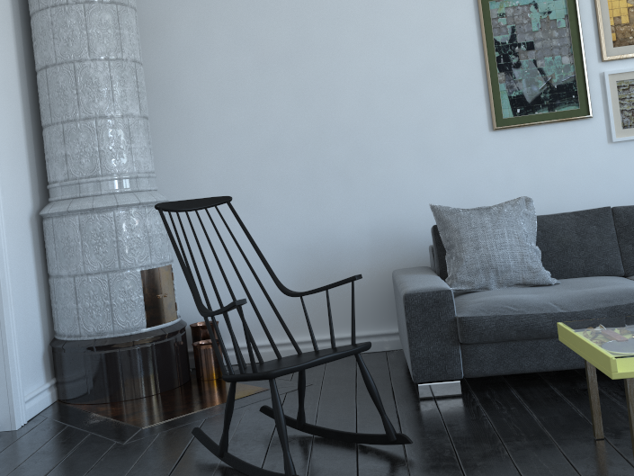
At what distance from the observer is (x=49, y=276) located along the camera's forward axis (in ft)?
14.2

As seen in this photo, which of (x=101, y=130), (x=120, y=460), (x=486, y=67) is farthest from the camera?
(x=486, y=67)

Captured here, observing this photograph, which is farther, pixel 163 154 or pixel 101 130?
pixel 163 154

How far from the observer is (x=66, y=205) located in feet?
13.6

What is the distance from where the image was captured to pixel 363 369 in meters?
2.99

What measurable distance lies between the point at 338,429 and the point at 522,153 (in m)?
2.17

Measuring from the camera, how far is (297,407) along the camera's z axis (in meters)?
3.72

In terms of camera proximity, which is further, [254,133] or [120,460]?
[254,133]

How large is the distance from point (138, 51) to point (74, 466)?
232 centimetres

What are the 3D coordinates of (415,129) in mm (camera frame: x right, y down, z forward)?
(582, -644, 4686)

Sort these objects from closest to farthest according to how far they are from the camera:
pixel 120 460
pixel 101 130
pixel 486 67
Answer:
pixel 120 460 → pixel 101 130 → pixel 486 67

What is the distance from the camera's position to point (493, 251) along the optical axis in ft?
13.1

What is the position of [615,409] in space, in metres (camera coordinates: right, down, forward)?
(1.15, 0.66, 3.20)

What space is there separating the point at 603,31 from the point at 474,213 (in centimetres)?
142

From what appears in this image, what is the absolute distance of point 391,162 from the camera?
4704mm

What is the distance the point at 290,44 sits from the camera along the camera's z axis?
4688 millimetres

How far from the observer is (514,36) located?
4.63 metres

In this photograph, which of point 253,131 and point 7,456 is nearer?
point 7,456

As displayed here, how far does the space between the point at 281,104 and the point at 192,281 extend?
1.88 metres

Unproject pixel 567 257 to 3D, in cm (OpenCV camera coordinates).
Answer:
(130, 10, 425)

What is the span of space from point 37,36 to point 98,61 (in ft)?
1.31

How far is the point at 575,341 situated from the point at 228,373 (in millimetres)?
1224

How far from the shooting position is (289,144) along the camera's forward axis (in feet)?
15.5
